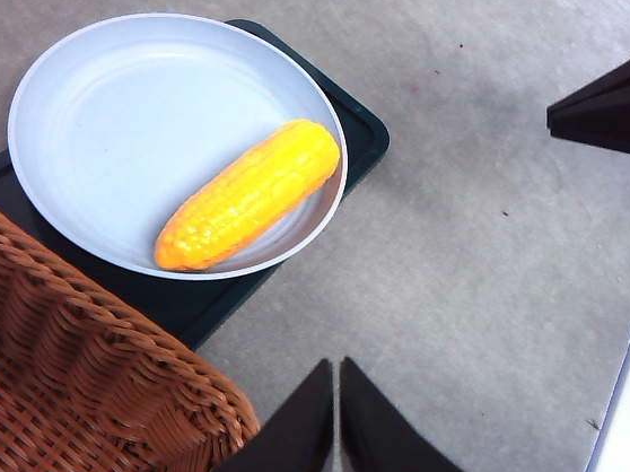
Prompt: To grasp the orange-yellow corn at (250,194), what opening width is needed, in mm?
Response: Around 45 millimetres across.

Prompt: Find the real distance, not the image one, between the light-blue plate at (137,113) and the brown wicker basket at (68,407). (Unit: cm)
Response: Roughly 19.7 centimetres.

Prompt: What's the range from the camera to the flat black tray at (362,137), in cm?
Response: 40.5 centimetres, roughly.

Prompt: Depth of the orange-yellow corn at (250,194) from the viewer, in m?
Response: Depth: 0.300 metres.

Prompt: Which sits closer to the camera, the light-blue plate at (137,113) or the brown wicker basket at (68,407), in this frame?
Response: Looks like the brown wicker basket.

